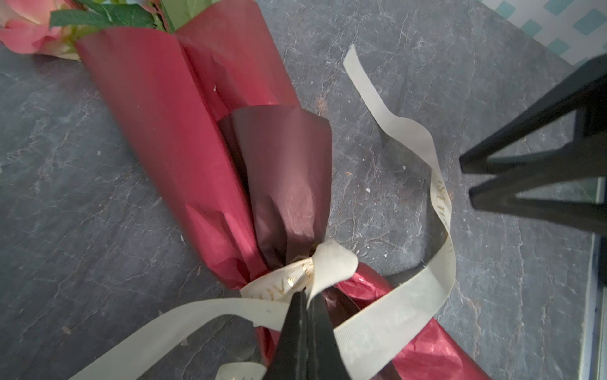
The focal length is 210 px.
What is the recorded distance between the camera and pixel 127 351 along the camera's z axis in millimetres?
135

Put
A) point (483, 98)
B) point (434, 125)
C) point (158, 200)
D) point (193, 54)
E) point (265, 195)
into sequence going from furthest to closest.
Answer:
point (483, 98) > point (434, 125) > point (158, 200) > point (193, 54) > point (265, 195)

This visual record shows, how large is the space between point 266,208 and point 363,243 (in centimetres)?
10.8

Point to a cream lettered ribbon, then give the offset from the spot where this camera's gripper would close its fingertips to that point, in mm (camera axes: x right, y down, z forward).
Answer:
[279,282], offset (-15, 2, 27)

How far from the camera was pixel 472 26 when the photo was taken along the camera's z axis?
0.367 metres

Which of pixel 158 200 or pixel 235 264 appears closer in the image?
pixel 235 264

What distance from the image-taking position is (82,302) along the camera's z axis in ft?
0.470

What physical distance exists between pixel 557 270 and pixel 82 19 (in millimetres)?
483

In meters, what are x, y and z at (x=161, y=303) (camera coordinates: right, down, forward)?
(-0.104, 0.080, 0.151)

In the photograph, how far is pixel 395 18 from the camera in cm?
33.1

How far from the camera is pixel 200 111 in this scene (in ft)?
0.463

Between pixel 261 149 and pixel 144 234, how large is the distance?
0.119 metres

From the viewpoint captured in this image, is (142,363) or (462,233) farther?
(462,233)

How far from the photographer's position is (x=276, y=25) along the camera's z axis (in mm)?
275

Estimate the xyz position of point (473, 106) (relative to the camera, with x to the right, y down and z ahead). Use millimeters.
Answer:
(228, -99, 291)

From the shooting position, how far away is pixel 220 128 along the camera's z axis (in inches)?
5.68

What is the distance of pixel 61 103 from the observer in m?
0.187

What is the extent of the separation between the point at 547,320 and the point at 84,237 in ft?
1.318
